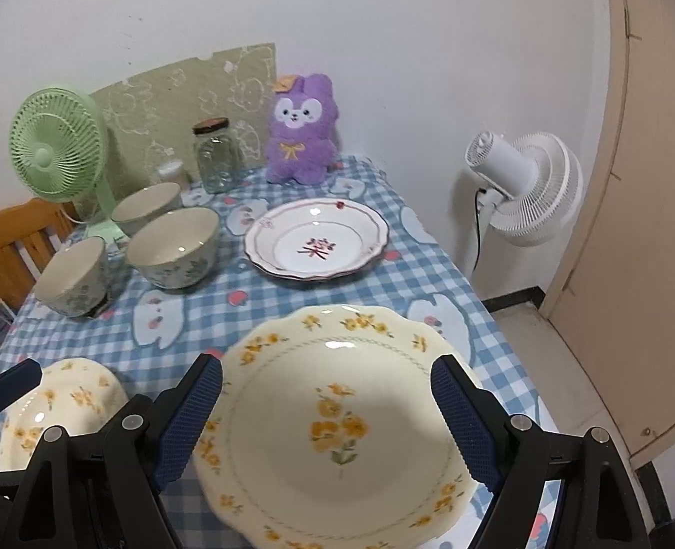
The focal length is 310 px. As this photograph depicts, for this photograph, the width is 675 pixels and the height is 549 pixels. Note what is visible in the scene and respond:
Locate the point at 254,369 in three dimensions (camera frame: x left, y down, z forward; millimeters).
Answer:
(69, 79, 243)

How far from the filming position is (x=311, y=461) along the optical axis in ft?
0.640

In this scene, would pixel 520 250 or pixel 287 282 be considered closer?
pixel 287 282

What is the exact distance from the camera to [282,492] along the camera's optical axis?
172 millimetres

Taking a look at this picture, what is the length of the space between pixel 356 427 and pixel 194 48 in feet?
2.211

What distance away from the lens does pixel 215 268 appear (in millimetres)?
379

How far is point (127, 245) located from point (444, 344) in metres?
0.365

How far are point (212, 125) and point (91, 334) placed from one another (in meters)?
0.401

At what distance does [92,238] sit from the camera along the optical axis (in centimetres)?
32.9

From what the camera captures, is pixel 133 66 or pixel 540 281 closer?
pixel 133 66

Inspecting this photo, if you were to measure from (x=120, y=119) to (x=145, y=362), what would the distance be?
21.37 inches

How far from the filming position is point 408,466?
0.186 metres

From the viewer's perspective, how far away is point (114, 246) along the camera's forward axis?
1.455 feet

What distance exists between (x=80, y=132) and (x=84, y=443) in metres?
0.485

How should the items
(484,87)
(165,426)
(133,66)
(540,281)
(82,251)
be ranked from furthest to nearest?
1. (540,281)
2. (484,87)
3. (133,66)
4. (82,251)
5. (165,426)

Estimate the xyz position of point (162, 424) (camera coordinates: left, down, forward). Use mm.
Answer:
(47, 41, 67)

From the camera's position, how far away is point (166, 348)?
0.928 ft

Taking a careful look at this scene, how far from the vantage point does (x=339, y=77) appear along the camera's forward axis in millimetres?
550

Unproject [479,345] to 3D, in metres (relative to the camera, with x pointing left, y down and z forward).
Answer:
(-0.139, 0.069, 0.273)

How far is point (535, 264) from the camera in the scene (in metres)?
1.106

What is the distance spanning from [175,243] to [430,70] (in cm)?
63.4

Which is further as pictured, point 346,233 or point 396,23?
point 396,23

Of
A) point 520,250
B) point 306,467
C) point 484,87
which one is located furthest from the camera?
point 520,250
